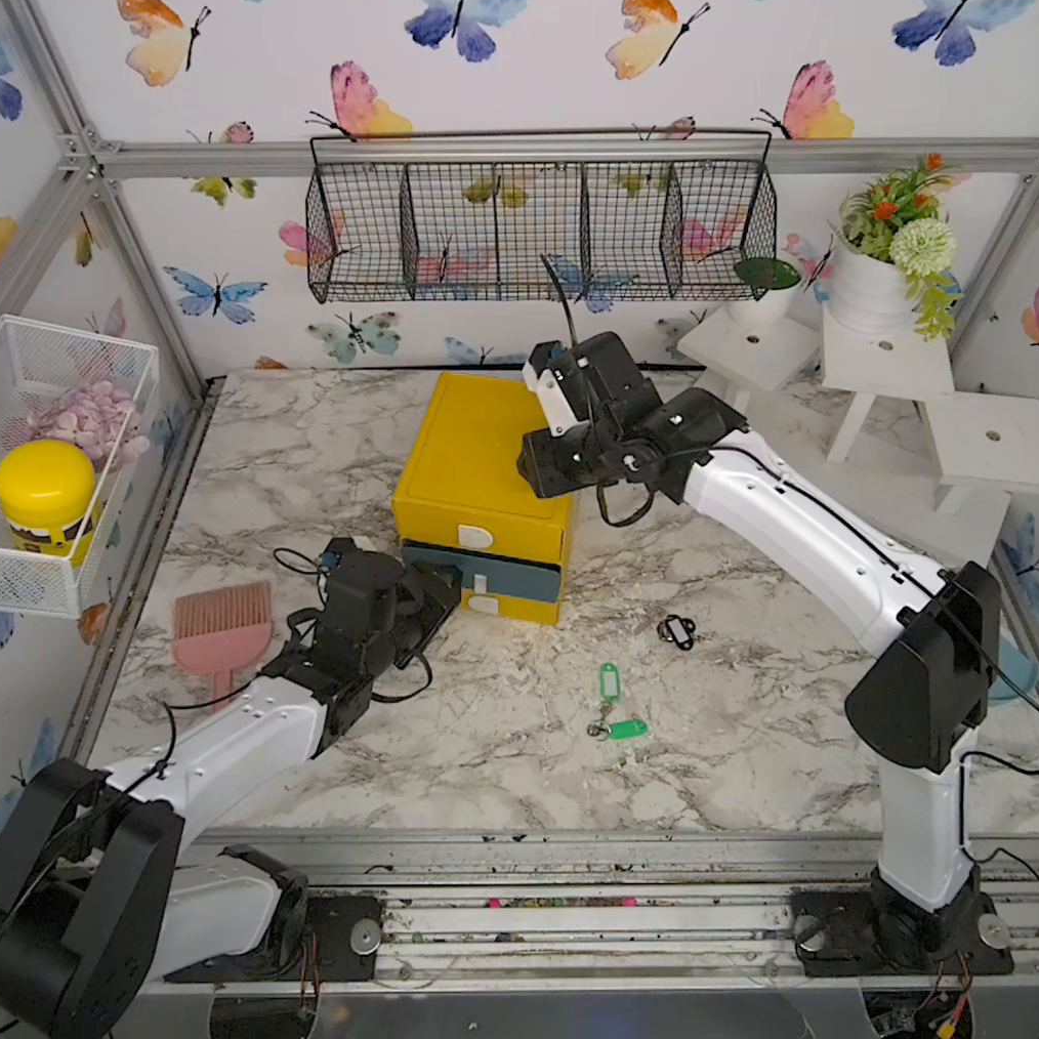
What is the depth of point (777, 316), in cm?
105.6
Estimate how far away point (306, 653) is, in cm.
69.0
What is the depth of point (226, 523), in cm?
108.2
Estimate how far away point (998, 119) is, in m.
0.943
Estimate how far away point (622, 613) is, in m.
0.983
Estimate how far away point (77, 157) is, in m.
0.925
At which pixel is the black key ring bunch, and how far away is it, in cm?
(677, 629), 96.3 cm
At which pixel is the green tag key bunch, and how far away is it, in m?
(611, 676), 0.928 m
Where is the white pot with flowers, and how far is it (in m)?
(895, 266), 0.864 m
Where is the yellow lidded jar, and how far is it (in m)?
(45, 488), 0.646 m
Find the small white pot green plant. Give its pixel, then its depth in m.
(766, 283), 1.041 m
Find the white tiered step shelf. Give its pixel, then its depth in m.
(946, 466), 0.929 m
